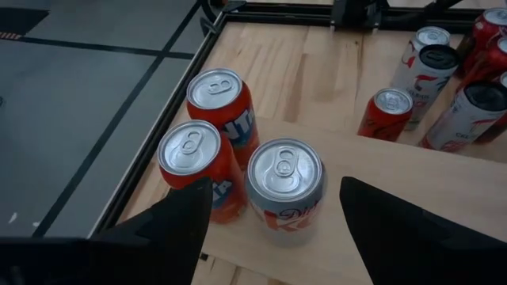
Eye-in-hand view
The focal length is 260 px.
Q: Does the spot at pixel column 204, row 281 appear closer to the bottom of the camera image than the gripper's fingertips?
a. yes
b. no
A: a. yes
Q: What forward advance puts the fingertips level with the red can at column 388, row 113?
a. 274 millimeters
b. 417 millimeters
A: a. 274 millimeters
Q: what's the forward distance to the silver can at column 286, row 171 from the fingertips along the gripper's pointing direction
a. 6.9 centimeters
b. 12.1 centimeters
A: a. 6.9 centimeters
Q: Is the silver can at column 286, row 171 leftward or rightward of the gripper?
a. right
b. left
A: a. right
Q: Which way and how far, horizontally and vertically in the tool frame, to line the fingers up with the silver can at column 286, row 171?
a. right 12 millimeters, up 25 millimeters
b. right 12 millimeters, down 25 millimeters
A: b. right 12 millimeters, down 25 millimeters
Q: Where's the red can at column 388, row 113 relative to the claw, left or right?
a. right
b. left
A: a. right
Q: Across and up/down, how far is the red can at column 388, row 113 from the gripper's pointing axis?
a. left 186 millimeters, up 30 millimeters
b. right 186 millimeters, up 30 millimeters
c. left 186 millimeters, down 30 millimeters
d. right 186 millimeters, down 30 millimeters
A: d. right 186 millimeters, down 30 millimeters
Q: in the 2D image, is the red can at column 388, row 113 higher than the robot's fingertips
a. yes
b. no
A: a. yes
